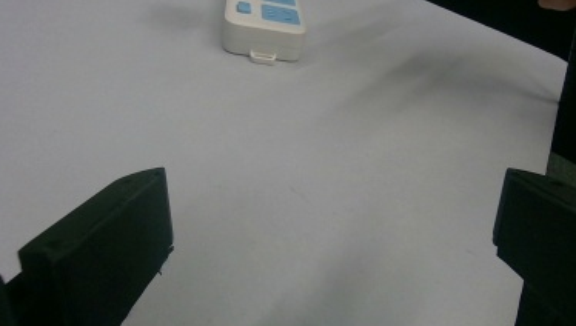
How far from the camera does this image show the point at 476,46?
423 millimetres

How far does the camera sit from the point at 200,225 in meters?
0.173

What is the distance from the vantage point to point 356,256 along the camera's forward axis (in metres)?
0.176

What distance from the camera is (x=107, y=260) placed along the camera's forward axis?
0.068 metres

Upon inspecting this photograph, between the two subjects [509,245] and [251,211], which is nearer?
[509,245]

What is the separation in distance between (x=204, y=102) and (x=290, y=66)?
0.095m

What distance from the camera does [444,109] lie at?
297mm

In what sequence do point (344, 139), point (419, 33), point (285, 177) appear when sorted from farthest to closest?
point (419, 33), point (344, 139), point (285, 177)

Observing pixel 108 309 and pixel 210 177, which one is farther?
pixel 210 177

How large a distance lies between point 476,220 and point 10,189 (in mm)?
263

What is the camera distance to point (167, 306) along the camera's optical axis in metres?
0.143

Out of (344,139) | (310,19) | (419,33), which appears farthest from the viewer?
(419,33)

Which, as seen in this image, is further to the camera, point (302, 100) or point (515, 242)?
point (302, 100)

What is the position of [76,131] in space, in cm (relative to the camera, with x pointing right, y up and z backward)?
(-12.6, 1.9, -20.1)

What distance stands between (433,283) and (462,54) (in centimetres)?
32.9

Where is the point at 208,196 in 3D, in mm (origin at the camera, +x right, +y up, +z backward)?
(-44, -18, -186)

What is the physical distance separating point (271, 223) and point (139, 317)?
7.4 cm

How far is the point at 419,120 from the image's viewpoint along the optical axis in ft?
0.910

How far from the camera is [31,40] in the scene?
25.4 centimetres

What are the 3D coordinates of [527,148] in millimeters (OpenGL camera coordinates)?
(209, 13, -280)

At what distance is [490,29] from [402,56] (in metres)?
0.238

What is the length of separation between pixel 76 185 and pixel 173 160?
0.163 feet

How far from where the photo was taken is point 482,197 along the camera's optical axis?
8.90 inches
